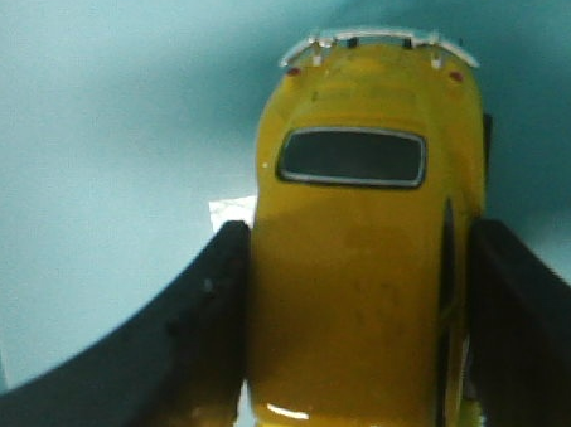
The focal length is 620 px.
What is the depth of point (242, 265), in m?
0.10
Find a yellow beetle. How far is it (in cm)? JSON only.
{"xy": [369, 137], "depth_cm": 10.6}
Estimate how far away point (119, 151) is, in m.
0.16
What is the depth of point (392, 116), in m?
0.11
